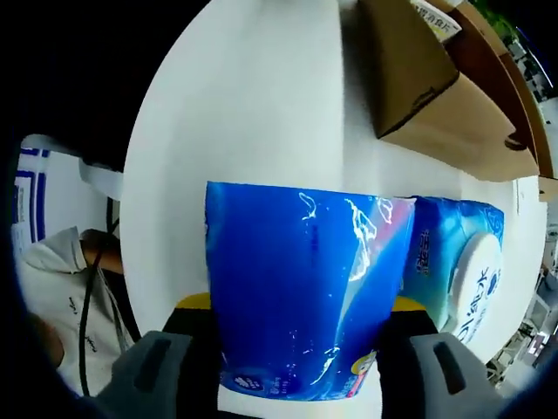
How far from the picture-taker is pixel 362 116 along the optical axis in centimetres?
12.7

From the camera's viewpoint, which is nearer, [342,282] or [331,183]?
[342,282]

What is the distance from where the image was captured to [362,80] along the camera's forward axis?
12.6cm

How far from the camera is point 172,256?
130 millimetres

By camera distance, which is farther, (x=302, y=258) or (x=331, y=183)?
(x=331, y=183)

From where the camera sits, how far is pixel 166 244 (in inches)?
5.13

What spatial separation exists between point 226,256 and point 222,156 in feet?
0.31

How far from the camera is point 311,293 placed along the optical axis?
6.2 cm

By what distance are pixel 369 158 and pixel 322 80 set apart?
0.259 feet

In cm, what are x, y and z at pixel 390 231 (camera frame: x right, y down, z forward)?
(3.9, 0.7, 6.6)

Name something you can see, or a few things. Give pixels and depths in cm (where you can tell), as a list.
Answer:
- white table (253, 105): 12.7 cm
- lighter blue wet-wipe pack (462, 271)
- brown cardboard shoe box (436, 83)
- soft pack (301, 292): 6.2 cm

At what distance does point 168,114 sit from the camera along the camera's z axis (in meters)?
0.13

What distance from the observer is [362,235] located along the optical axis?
0.06m

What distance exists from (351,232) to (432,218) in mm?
57

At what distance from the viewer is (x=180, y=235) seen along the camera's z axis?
0.13 m

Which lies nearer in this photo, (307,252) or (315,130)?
(307,252)

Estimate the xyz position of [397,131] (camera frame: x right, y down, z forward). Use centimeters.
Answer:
(7.3, -5.7, 10.4)
